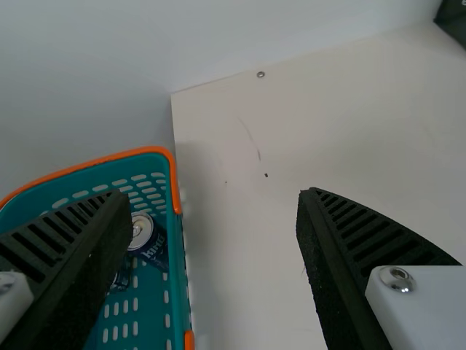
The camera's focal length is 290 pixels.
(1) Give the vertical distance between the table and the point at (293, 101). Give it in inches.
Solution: It's 0.0 in up.
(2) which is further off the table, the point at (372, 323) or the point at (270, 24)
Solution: The point at (372, 323) is higher.
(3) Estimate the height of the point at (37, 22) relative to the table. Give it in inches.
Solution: It's 7.0 in up.
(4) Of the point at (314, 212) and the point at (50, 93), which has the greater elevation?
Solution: It's the point at (314, 212).
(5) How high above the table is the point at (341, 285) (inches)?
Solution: Its height is 10.6 in.
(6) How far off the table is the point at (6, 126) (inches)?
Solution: It's 1.5 in up.
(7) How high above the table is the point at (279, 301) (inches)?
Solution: It's 0.0 in up.
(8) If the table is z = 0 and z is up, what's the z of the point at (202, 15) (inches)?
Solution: It's 4.7 in up.
